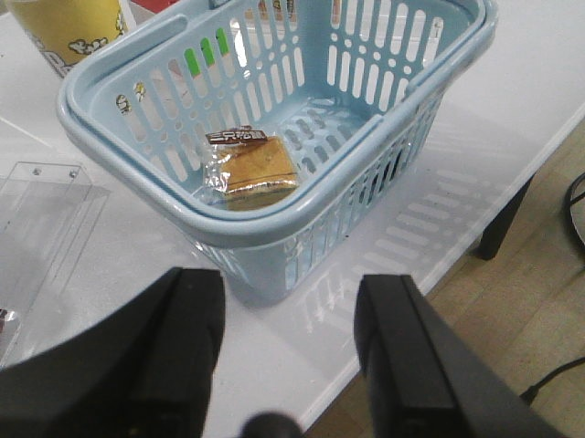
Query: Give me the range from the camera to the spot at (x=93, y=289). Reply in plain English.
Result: In camera coordinates, the spot at (x=93, y=289) has a depth of 442 mm.
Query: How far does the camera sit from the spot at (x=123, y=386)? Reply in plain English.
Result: The z-distance from the camera to the spot at (x=123, y=386) is 74 mm.
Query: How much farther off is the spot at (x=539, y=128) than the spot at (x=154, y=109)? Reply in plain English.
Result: The offset in depth of the spot at (x=539, y=128) relative to the spot at (x=154, y=109) is 111 mm.
